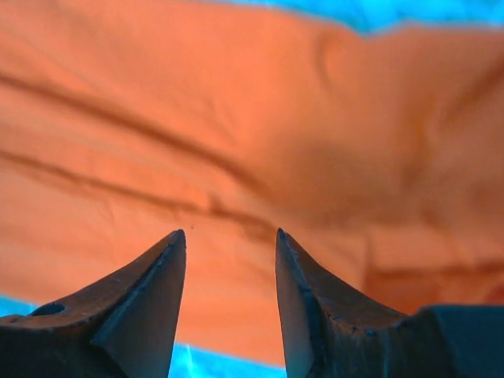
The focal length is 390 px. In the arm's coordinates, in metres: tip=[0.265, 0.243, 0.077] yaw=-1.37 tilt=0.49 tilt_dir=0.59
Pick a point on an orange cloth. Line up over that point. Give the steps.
Orange cloth: at (98, 121)
Going straight down, the gripper lands at: (257, 180)
Offset right in the picture ≈ -0.085 m
Offset up in the picture ≈ 0.029 m
Picture right, in the arm's axes = (cos(yaw), sin(yaw)) = (cos(-1.37), sin(-1.37)) = (0.199, -0.980)
Picture up, in the arm's axes = (-sin(yaw), cos(yaw)) = (0.980, 0.199)
Move = offset right × picture right + offset up × picture up = -0.085 × (0.199, -0.980) + 0.029 × (0.980, 0.199) = (0.012, 0.089) m
Target = tip + move = (0.265, 0.243) + (0.012, 0.089) = (0.277, 0.332) m
Distance to move = √(0.012² + 0.089²) = 0.090 m
Lined up before moving (within 0.02 m)? 0.090 ≥ 0.02, so no
